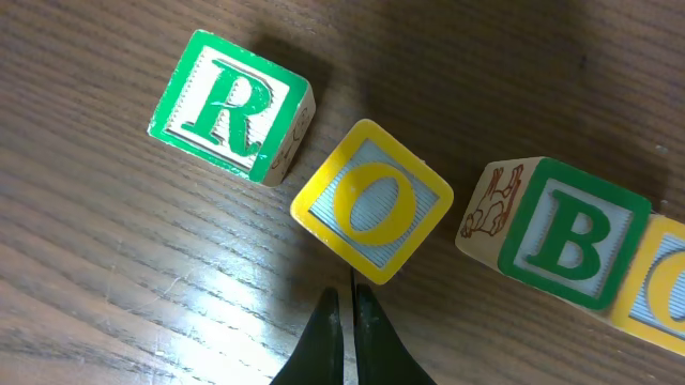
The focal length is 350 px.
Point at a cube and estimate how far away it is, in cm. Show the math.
Pixel: (552, 226)
Endpoints: (528, 284), (577, 169)
Apparent size = sqrt((577 - 528)**2 + (284 - 169)**2) = 125 px
True size ~ 3.0 cm
Distance from the camera = focal length * true size / apparent size = 350 * 3.0 / 125 = 8.4 cm
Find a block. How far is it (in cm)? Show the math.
Pixel: (371, 202)
Endpoints: (325, 162), (420, 241)
Apparent size = sqrt((420 - 325)**2 + (241 - 162)**2) = 124 px
True size ~ 3.0 cm
Distance from the camera = focal length * true size / apparent size = 350 * 3.0 / 124 = 8.5 cm
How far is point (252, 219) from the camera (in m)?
0.112
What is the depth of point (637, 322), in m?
0.084
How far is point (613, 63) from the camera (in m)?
0.112
